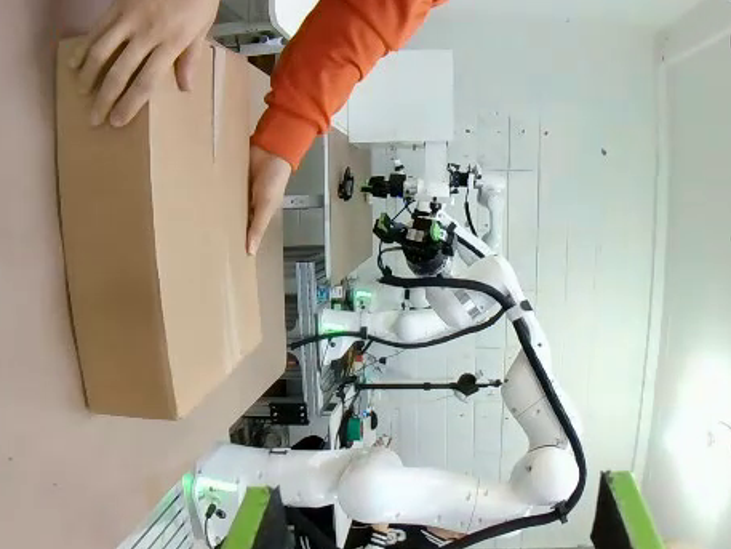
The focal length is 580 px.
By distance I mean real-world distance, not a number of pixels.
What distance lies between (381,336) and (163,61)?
1.83 metres

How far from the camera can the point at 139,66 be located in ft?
1.40

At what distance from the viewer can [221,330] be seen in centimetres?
60.2

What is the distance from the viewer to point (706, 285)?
258.3 centimetres

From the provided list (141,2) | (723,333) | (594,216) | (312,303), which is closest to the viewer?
(141,2)

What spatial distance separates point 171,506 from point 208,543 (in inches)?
6.12

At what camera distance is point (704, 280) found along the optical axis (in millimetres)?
2604

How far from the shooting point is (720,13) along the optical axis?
2.19 metres

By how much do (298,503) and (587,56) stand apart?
2.98 meters

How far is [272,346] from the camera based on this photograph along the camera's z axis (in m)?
1.11

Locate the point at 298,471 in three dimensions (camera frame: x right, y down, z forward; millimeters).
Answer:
(-124, 353, 1003)

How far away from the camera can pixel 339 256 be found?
7.266 feet

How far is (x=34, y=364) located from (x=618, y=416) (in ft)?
11.69

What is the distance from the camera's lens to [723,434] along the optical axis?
2323 millimetres

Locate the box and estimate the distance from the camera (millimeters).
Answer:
[159,240], 465 millimeters

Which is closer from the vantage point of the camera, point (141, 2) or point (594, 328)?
point (141, 2)

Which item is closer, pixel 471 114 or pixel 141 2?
pixel 141 2

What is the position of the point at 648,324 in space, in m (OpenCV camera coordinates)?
(1.710, 0.284, 3.221)
